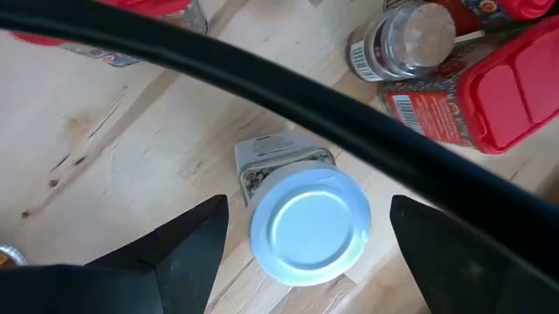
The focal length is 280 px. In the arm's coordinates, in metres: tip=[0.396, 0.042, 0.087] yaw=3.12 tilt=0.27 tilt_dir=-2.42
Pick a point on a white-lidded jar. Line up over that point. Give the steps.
White-lidded jar: pixel (307, 203)
Spot straight below the gripper: (310, 206)
Error right in the picture ≈ -0.005 m
Error up in the picture ≈ 0.005 m
Picture right, in the arm's axes = (cos(yaw), sin(yaw)) = (cos(3.12), sin(3.12)) = (-1.000, 0.022)
Picture up, in the arm's axes = (-sin(yaw), cos(yaw)) = (-0.022, -1.000)
Move = error right * picture right + error up * picture up = -0.005 * (-1.000, 0.022) + 0.005 * (-0.022, -1.000) = (0.005, -0.005) m
Goal = tip + move = (0.396, 0.042) + (0.005, -0.005) = (0.401, 0.037) m
Distance to move = sqrt(0.005^2 + (-0.005)^2) = 0.007 m
Lined up before the move (within 0.02 m)? 0.007 < 0.02, so yes
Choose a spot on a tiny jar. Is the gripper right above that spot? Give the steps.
Tiny jar: pixel (400, 44)
Spot straight below the gripper: (310, 206)
Error right in the picture ≈ 0.059 m
Error up in the picture ≈ 0.069 m
Picture right, in the arm's axes = (cos(yaw), sin(yaw)) = (cos(3.12), sin(3.12)) = (-1.000, 0.022)
Picture up, in the arm's axes = (-sin(yaw), cos(yaw)) = (-0.022, -1.000)
Move = error right * picture right + error up * picture up = 0.059 * (-1.000, 0.022) + 0.069 * (-0.022, -1.000) = (-0.061, -0.068) m
Goal = tip + move = (0.396, 0.042) + (-0.061, -0.068) = (0.335, -0.026) m
Distance to move = sqrt((-0.061)^2 + (-0.068)^2) = 0.091 m
Lined up (within 0.02 m)? 0.091 >= 0.02, so no
